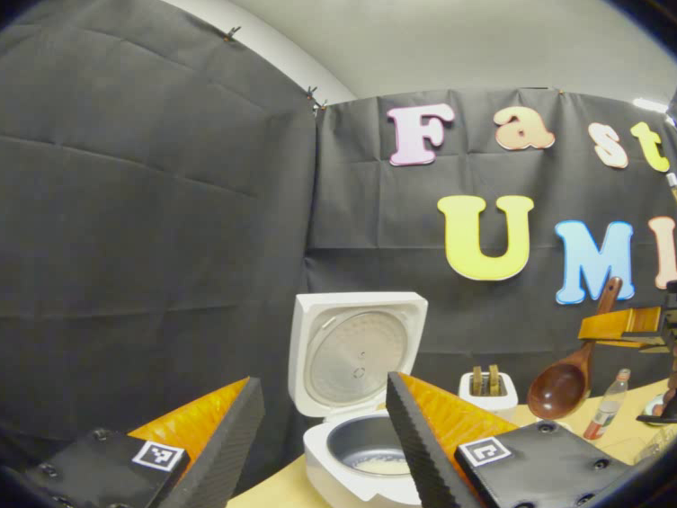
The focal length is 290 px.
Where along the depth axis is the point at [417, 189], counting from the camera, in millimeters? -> Approx. 1076 millimeters
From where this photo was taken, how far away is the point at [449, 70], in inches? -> Approx. 88.3 inches
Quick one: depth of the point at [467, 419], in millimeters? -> Approx. 90 millimeters
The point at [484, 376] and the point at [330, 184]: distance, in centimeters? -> Approx. 102.9 centimeters
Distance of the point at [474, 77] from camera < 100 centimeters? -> No
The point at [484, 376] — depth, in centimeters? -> Approx. 61.2 centimeters
